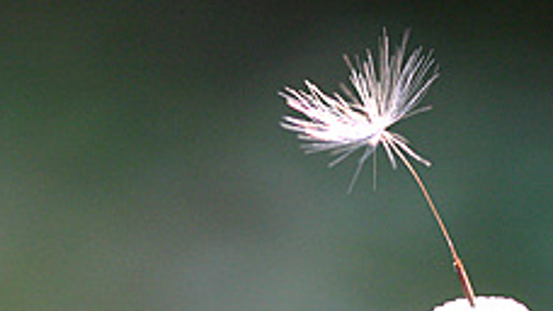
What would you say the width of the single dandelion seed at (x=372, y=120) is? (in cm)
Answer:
~0.9 cm.
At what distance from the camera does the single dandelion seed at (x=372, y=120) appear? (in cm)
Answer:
~8.9 cm.
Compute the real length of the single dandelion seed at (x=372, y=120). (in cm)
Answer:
~1.7 cm.
